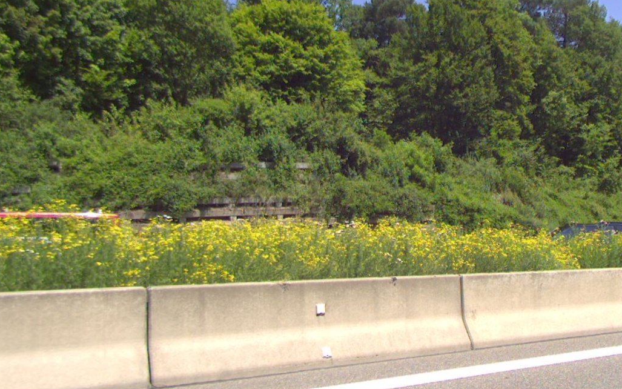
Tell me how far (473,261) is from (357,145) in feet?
86.2

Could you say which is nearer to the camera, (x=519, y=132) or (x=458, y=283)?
(x=458, y=283)

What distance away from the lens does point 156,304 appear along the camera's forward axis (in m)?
5.47

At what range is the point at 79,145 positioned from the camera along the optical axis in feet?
91.0

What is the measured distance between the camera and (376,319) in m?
6.37

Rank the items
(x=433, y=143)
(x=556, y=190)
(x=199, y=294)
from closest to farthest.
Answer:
1. (x=199, y=294)
2. (x=433, y=143)
3. (x=556, y=190)

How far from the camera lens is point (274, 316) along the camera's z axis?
5.91 metres

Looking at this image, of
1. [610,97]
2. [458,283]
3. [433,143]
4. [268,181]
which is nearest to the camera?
[458,283]

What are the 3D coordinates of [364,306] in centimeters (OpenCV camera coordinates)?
(58, 116, 635)

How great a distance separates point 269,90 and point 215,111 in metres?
6.84

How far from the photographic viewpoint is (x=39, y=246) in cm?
617

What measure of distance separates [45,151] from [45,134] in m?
0.73

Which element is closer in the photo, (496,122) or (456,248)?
(456,248)

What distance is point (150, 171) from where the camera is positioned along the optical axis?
28483 millimetres

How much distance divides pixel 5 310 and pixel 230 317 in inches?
71.6

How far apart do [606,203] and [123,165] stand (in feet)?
114

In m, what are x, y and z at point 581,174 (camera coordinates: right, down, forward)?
(21.95, -1.56, 46.24)

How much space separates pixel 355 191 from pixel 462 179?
9.09 metres

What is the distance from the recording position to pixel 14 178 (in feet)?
86.0

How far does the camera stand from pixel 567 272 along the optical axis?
25.0 ft

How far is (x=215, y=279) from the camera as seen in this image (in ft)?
19.4

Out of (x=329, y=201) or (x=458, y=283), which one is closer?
(x=458, y=283)

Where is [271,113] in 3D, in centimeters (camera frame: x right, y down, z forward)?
(-202, -413, 3242)
